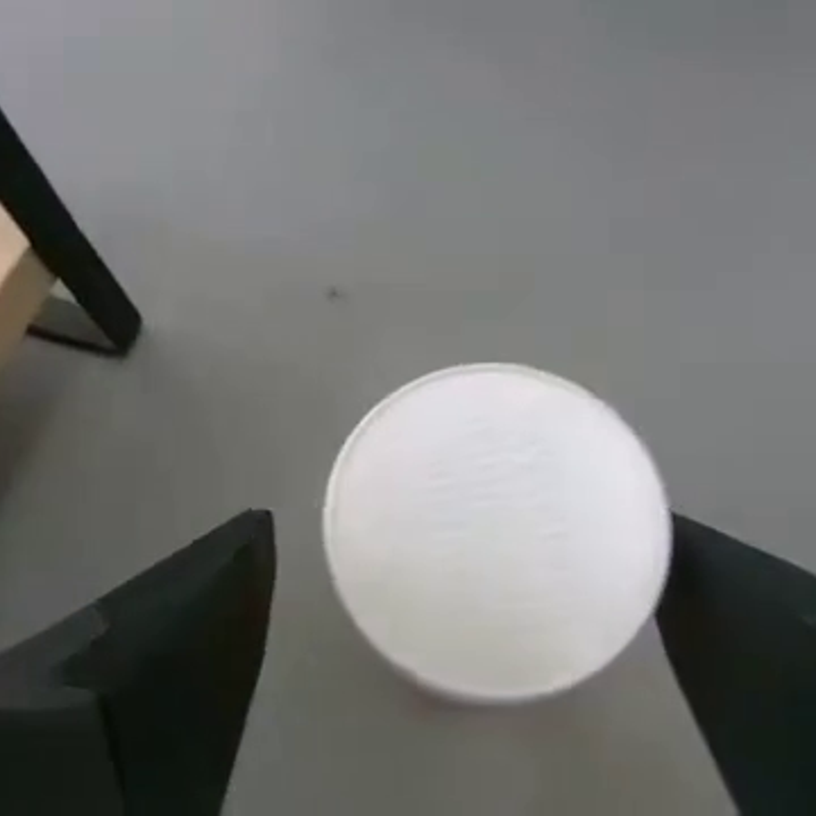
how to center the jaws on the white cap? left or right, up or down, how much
right by 0 cm, up by 1 cm
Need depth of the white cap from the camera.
9 cm
